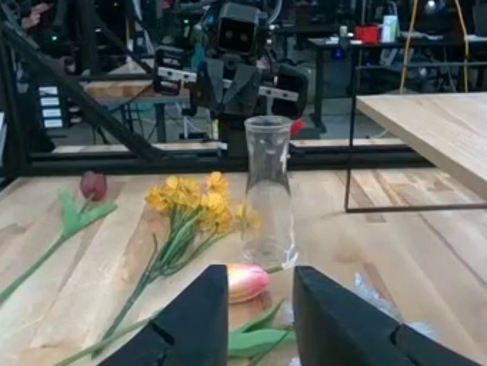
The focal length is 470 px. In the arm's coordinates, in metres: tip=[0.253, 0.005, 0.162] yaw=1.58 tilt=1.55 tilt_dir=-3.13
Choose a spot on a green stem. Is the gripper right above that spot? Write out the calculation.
Green stem: pixel (10, 289)
Going straight down, the gripper lands: below the image
Error right in the image ≈ -0.232 m
Error up in the image ≈ 0.294 m
Image right, in the arm's axes = (cos(yaw), sin(yaw)) = (cos(1.58), sin(1.58)) = (-0.009, 1.000)
Image up, in the arm's axes = (-sin(yaw), cos(yaw)) = (-1.000, -0.009)
Move = error right * image right + error up * image up = -0.232 * (-0.009, 1.000) + 0.294 * (-1.000, -0.009) = (-0.292, -0.235) m
Goal = tip + move = (0.253, 0.005) + (-0.292, -0.235) = (-0.039, -0.230) m
Length of the move = sqrt((-0.292)^2 + (-0.235)^2) = 0.375 m
Lined up (within 0.02 m)? 0.375 >= 0.02, so no
